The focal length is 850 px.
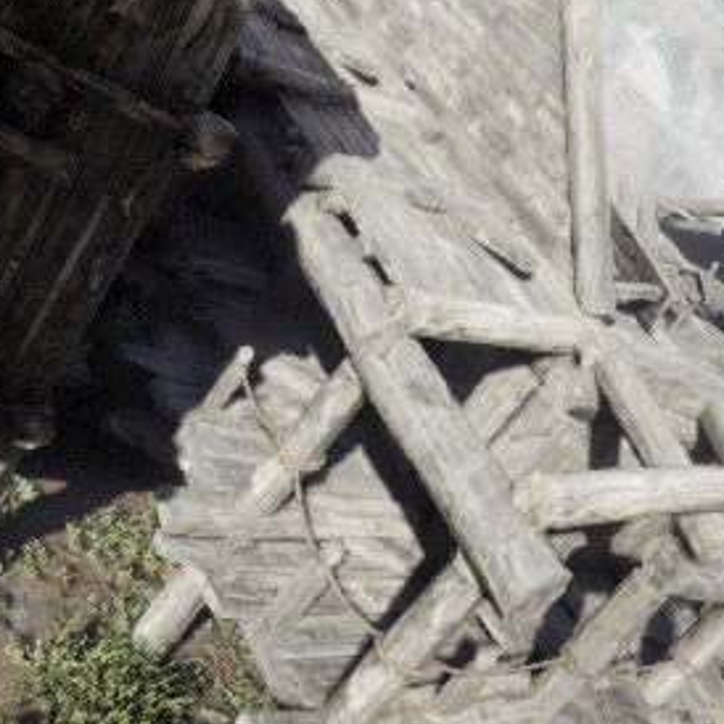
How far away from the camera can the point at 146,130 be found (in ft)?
21.0

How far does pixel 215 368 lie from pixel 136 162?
3878 mm

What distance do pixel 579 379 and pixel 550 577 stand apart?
333 centimetres

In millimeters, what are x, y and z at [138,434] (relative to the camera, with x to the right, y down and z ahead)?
(-2149, 779, 9043)

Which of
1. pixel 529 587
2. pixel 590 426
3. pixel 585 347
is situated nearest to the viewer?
pixel 529 587

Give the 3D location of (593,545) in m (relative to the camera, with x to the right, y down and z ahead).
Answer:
(3.04, 2.40, 10.61)

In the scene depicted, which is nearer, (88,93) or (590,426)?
(88,93)

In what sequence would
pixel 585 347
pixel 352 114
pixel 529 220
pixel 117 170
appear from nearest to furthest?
pixel 117 170 < pixel 585 347 < pixel 529 220 < pixel 352 114

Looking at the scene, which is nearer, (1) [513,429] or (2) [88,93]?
(2) [88,93]

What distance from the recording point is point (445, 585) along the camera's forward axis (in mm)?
6338

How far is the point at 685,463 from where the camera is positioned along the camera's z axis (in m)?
7.71

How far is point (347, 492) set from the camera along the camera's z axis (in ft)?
31.3

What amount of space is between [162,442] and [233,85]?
4.06 meters

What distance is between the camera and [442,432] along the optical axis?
6.83 meters

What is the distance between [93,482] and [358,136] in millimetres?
5294

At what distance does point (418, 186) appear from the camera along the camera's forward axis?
970 centimetres

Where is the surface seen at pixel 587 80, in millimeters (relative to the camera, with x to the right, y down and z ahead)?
(2576, -3118, 9722)

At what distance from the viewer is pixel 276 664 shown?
23.9ft

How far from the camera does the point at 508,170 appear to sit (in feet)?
34.0

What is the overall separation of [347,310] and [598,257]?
2.86 m

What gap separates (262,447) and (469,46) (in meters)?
5.87

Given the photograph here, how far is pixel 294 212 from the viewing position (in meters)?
9.10

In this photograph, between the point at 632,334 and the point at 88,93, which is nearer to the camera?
the point at 88,93
